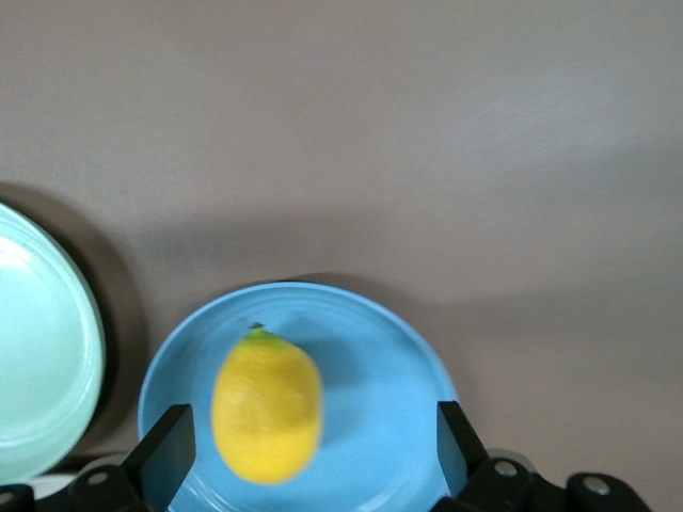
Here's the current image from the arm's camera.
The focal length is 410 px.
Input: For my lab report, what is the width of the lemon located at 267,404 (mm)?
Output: 65 mm.
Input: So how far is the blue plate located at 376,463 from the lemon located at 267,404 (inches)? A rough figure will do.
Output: 4 in.
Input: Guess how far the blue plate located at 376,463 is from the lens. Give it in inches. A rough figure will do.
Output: 11 in.
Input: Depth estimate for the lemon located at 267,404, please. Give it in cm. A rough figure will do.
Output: 21 cm.
